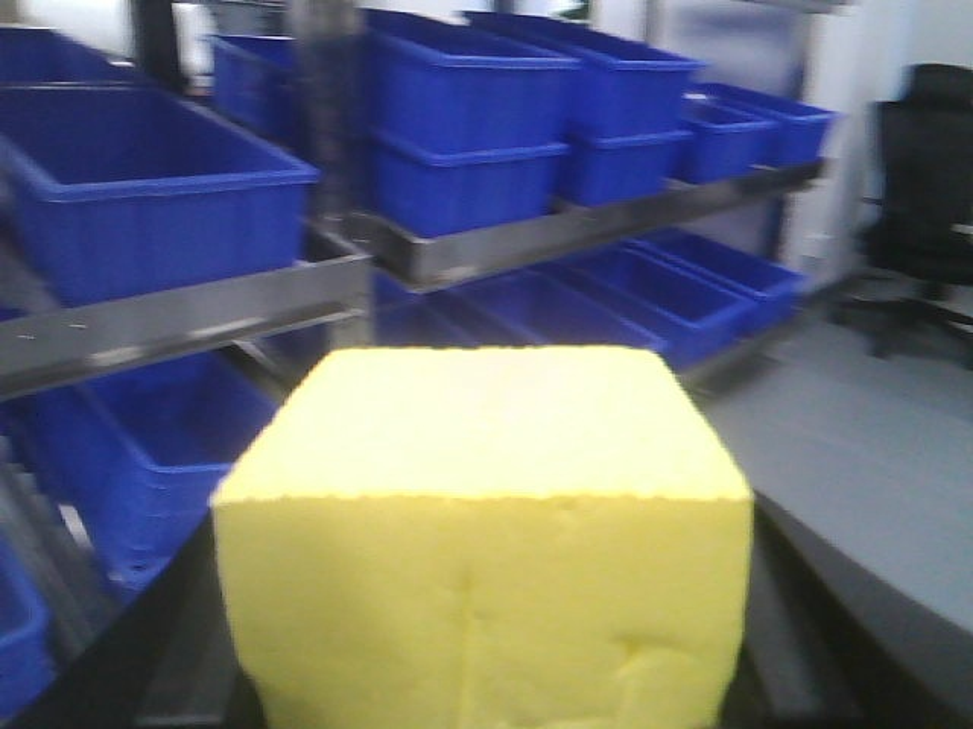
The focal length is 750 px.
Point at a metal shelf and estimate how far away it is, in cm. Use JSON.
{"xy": [183, 313], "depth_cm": 97.5}
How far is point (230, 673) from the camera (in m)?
0.08
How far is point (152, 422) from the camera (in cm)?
144.4
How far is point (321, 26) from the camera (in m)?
1.15
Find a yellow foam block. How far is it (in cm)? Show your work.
Pixel: (484, 503)
Edge pixels: (215, 537), (751, 537)
Size in the image = 751 - 215 = 536 px
True size ≈ 5.8 cm
Depth = focal length × true size / size in the image = 750 × 5.8 / 536 = 8.1 cm
